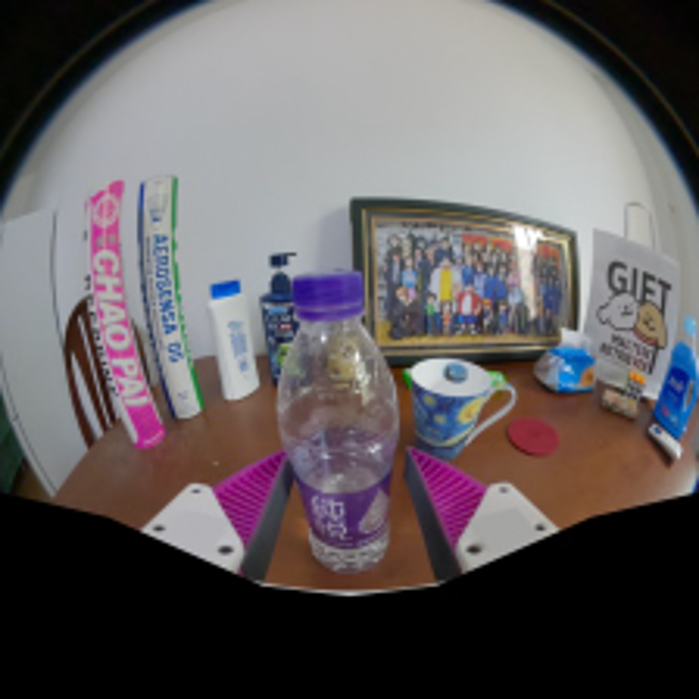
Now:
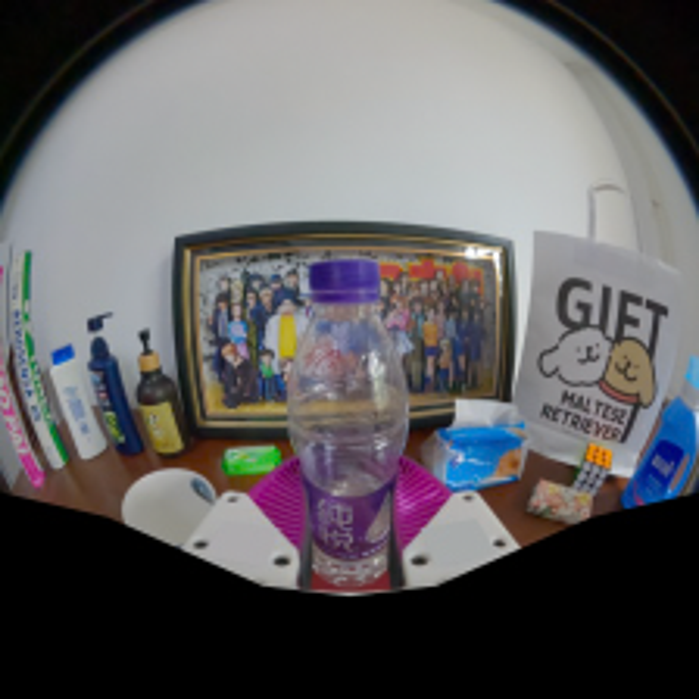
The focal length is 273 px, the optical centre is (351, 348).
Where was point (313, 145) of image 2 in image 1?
[444, 144]
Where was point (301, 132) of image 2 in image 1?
[433, 132]
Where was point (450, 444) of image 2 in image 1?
[559, 357]
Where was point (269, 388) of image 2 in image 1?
[430, 324]
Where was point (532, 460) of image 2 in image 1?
[596, 383]
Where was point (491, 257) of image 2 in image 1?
[563, 242]
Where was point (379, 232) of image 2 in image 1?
[502, 217]
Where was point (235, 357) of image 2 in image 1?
[407, 298]
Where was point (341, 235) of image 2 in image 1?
[479, 216]
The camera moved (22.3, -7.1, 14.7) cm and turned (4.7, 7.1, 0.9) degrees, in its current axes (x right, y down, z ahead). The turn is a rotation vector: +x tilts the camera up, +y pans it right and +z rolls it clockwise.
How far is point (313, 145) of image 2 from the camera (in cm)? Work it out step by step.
Match in image 1: (444, 144)
Lens distortion: too large to triangulate
Depth ≈ 40.0 cm
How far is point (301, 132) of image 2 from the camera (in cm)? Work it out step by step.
Match in image 1: (433, 132)
Lens distortion: too large to triangulate
Depth ≈ 38.8 cm
